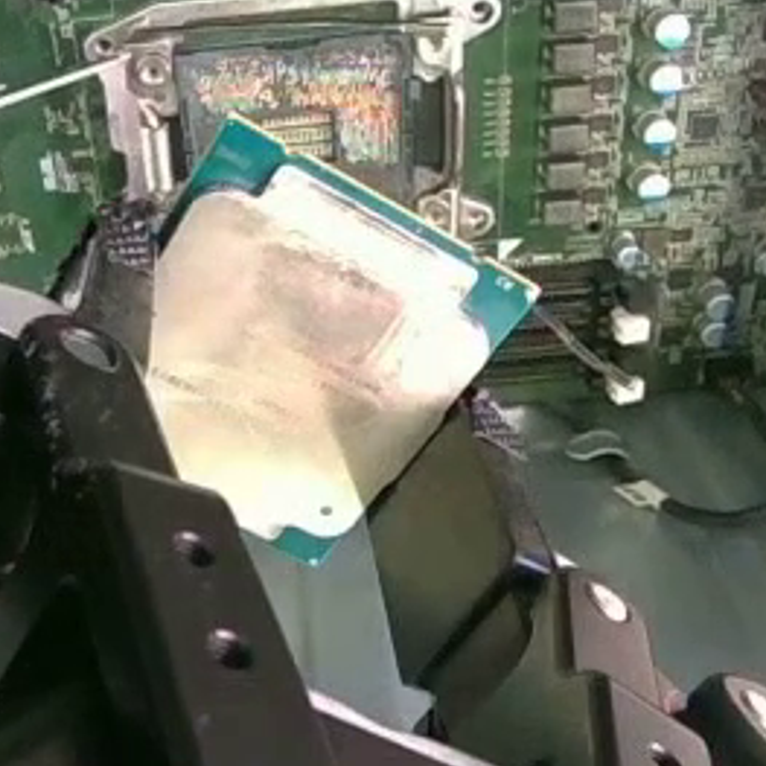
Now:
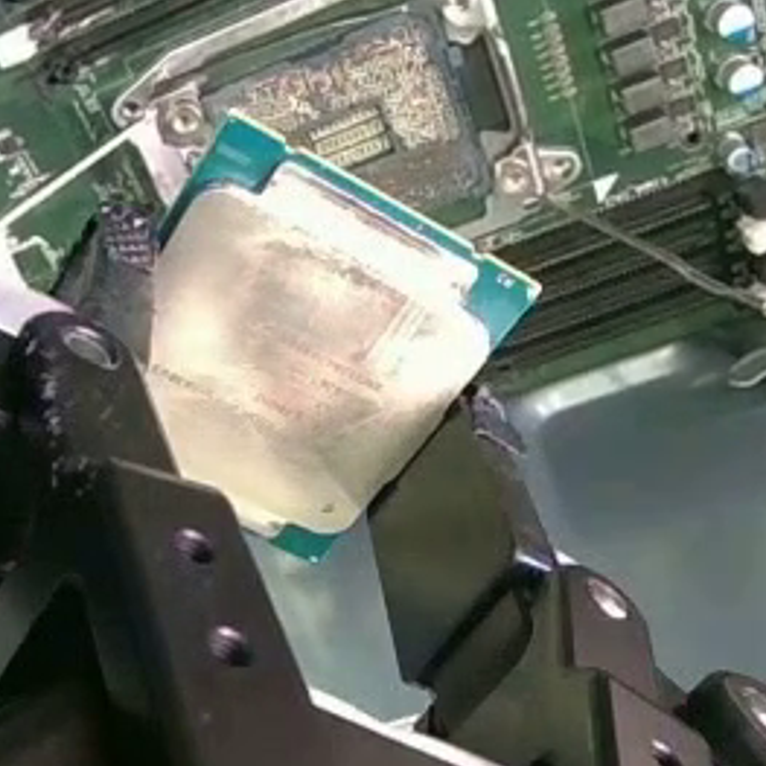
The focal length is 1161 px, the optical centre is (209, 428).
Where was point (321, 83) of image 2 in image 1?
[288, 76]
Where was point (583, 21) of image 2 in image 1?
[533, 93]
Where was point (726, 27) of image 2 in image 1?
[650, 137]
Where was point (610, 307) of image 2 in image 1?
hidden
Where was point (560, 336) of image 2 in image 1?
hidden
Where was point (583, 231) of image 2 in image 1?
hidden
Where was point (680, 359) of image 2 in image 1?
[527, 422]
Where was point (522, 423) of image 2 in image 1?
hidden
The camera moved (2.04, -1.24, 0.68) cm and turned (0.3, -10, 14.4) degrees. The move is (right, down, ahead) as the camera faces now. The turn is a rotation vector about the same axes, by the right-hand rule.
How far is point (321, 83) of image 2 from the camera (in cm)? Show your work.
In image 1: (288, 76)
Lens distortion: small
With the camera's turn undone = (288, 76) rotated by (-0.3, 10, -14.4) degrees = (401, 41)
Disparity in x = 401 - 321 = 80 px
Pixels from centre = 401 - 209 = 192 px
Depth = (focal length · move right - pixels from centre · move ahead) / disparity = (1161 · 2.04 - 192 · 0.68) / 80 = (2368.44 - 130.56) / 80 = 2237.88 / 80 = 28.0 cm
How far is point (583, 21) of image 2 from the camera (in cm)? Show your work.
In image 1: (533, 93)
Lens distortion: small
With the camera's turn undone = (533, 93) rotated by (-0.3, 10, -14.4) degrees = (660, -21)
Disparity in x = 660 - 583 = 77 px
Pixels from centre = 660 - 209 = 451 px
Depth = (focal length · move right - pixels from centre · move ahead) / disparity = (1161 · 2.04 - 451 · 0.68) / 77 = (2368.44 - 306.68) / 77 = 2061.76 / 77 = 26.8 cm
